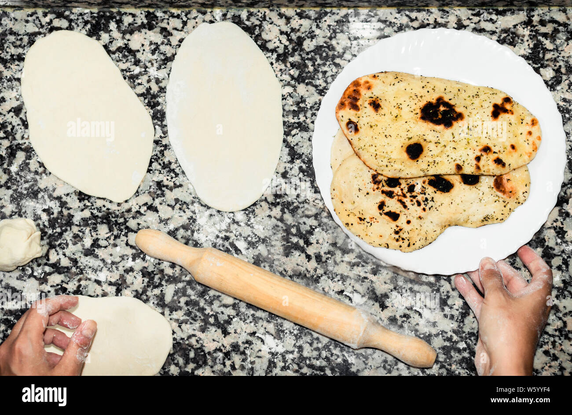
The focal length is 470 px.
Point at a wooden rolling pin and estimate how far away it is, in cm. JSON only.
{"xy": [286, 298], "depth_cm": 49.6}
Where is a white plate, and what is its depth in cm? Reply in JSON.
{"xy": [474, 71], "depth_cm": 51.5}
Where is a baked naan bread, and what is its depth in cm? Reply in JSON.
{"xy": [435, 127], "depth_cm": 47.5}
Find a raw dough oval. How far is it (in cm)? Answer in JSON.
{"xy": [225, 116], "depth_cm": 53.9}
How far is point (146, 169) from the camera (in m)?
0.550
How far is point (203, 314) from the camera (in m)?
0.549
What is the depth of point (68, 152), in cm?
54.6
